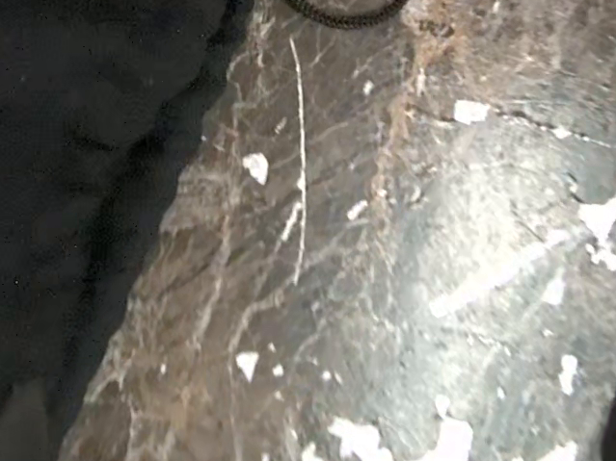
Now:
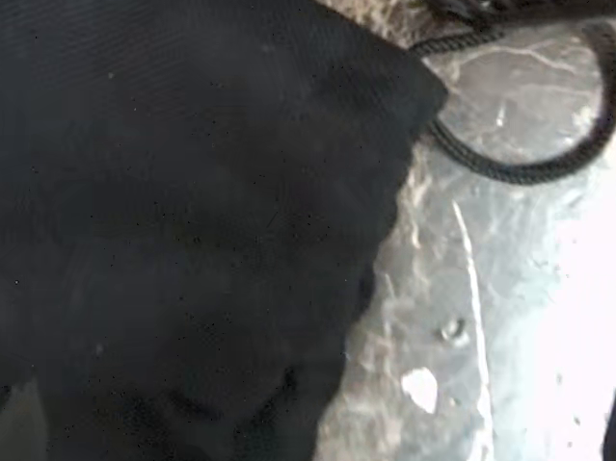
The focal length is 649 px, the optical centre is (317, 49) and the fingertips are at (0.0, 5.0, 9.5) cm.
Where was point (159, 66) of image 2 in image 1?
out of view
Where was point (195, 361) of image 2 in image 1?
[88, 107]
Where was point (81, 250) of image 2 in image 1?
[8, 28]
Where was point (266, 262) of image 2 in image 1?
[143, 37]
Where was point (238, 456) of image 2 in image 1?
[116, 192]
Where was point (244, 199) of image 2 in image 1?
out of view
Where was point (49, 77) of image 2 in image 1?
out of view
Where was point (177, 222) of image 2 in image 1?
[81, 10]
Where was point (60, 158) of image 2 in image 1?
out of view
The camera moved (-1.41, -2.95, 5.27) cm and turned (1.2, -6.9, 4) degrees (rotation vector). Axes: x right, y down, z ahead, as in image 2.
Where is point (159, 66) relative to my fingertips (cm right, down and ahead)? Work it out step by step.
Same point in image 1: out of view, so can't triangulate
Depth: about 10.7 cm
Right of the camera = (x - centre x) * depth / focal length = (159 - 317) * 10.7 / 649 = -2.6 cm
Down from the camera = (y - centre y) * depth / focal length = (66 - 49) * 10.7 / 649 = 0.3 cm
Offset = (right, down, depth) - fingertips = (-2.6, 0.3, 10.7) - (0.0, 5.0, 9.5) = (-2.6, -4.7, 1.2) cm
Is that point where the fingertips would close? no
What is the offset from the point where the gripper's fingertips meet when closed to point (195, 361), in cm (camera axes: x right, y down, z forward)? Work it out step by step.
Same point in image 1: (88, 107)
Lens distortion: small
Corrected for the turn = (88, 107) rotated by (-1.2, 6.9, -4) degrees = (177, 131)
Parallax in y = 131 - 361 = -230 px
Pixels from centre = 131 - 49 = 82 px
Depth = (focal length * move down - pixels from centre * move ahead) / parallax = (649 * (-2.95) - 82 * 5.27) / (-230) = (-1914.55 - 432.14) / (-230) = -2346.69 / (-230) = 10.2 cm
Right of the camera: about -1.9 cm
Down from the camera: about 4.6 cm
Offset = (right, down, depth) - fingertips = (-1.9, 4.6, 10.2) - (0.0, 5.0, 9.5) = (-1.9, -0.4, 0.7) cm
Is that point where the fingertips would close? maybe
